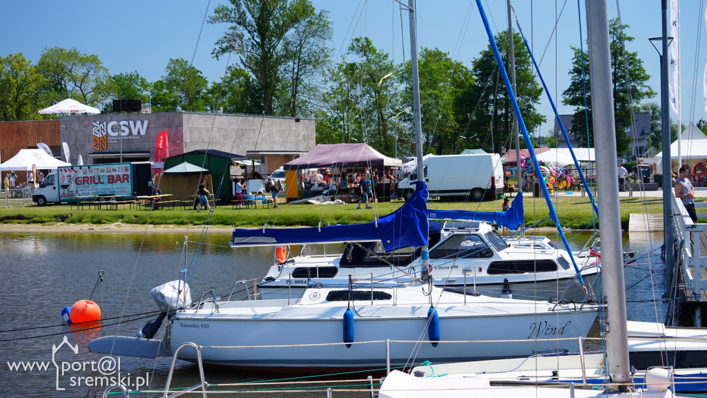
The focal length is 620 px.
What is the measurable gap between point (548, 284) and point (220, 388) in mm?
8036

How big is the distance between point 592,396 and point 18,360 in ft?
37.6

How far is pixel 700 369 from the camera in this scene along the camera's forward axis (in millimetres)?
8266

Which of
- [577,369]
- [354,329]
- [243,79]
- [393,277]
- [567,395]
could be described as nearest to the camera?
[567,395]

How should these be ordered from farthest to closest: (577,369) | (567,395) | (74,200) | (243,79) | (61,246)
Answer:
(243,79) → (74,200) → (61,246) → (577,369) → (567,395)

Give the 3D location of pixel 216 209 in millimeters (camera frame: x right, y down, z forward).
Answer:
(-7946, 620, 35719)

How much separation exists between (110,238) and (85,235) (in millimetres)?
2339

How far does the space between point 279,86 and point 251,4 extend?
7.30 metres

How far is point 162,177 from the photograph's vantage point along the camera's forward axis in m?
39.4

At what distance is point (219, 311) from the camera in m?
12.0

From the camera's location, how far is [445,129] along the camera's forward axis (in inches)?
2419

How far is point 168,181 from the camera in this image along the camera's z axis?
1551 inches

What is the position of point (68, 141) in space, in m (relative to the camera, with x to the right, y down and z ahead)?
(-23.14, -4.63, 50.06)

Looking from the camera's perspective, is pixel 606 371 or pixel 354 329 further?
pixel 354 329

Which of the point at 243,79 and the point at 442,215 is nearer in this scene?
the point at 442,215

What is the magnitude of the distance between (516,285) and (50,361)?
1037cm

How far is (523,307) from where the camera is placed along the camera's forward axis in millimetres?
11391

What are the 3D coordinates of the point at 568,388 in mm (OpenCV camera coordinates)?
(2467, 2174, 7066)

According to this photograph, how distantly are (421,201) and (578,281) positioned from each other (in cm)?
439

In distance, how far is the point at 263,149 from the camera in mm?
51312

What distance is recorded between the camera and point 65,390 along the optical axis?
11.1m

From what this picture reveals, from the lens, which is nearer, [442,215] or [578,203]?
[442,215]

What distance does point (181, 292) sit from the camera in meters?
12.2
